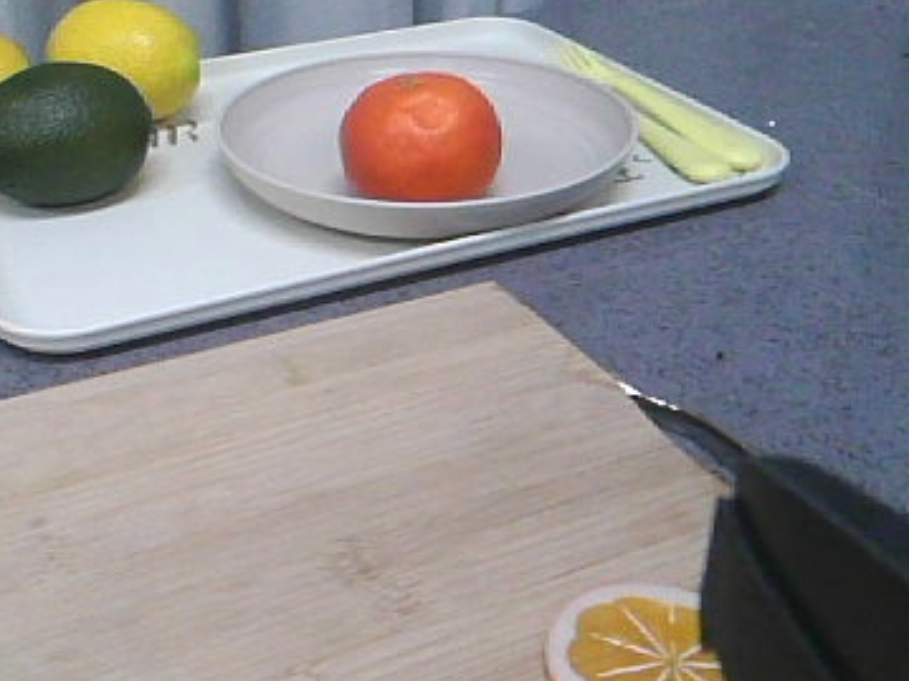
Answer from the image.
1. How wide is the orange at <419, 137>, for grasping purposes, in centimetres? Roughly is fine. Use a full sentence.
Edge to edge, the orange at <419, 137> spans 7 cm.
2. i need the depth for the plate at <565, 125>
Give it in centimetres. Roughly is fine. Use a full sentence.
The plate at <565, 125> sits 62 cm from the camera.
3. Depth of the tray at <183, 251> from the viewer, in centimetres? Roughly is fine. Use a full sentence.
In this image, the depth of the tray at <183, 251> is roughly 54 cm.
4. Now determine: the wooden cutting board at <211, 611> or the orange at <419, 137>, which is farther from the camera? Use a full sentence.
Of the wooden cutting board at <211, 611> and the orange at <419, 137>, the camera is farther from the orange.
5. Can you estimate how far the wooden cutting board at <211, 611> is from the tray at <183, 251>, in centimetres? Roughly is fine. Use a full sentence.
A string stretched from the tray at <183, 251> to the wooden cutting board at <211, 611> would measure 23 cm.
